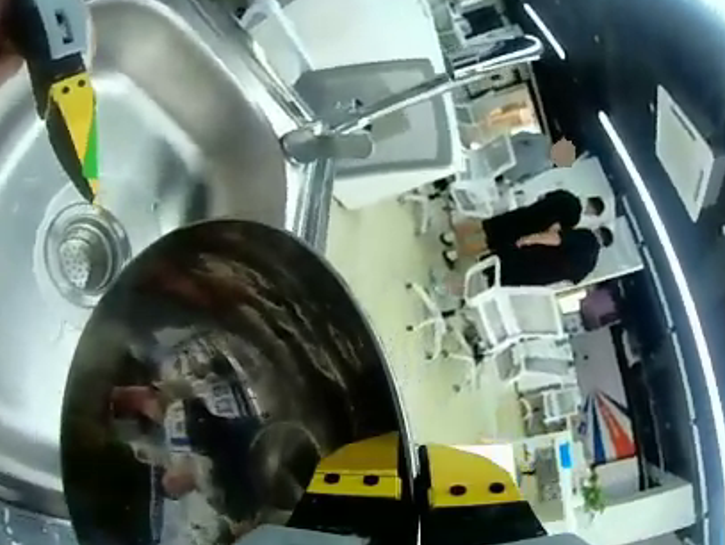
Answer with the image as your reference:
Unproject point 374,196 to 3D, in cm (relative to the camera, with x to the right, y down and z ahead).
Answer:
(6.5, -41.9, 206.9)

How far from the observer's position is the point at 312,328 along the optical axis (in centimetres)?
14.6

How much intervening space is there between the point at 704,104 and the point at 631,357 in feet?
12.147

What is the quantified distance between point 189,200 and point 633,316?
521.8 centimetres

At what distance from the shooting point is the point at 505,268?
2548 millimetres

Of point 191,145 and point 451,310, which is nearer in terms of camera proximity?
point 191,145

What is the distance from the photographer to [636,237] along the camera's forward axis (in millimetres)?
3652

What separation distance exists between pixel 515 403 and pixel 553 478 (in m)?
1.496

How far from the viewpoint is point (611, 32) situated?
8.385ft

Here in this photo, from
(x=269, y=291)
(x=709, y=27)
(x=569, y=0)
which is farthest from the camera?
(x=569, y=0)

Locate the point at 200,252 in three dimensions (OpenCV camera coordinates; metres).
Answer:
(-0.077, -0.009, 0.167)

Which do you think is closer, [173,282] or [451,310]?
[173,282]

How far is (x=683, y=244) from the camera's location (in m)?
2.726

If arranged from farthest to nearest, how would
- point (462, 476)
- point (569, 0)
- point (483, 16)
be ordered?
point (483, 16) → point (569, 0) → point (462, 476)

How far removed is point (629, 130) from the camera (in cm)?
307.4

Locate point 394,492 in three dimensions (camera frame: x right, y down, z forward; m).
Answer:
(0.005, 0.050, 0.075)

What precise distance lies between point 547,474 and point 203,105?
4.181 metres

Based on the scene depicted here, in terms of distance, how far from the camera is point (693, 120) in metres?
1.860

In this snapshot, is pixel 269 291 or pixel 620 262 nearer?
pixel 269 291

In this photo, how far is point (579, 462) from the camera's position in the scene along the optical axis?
3078mm

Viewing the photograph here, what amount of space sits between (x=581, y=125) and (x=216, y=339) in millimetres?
5236

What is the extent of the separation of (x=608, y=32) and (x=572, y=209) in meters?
2.059

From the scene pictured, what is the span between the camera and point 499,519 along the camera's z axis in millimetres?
62
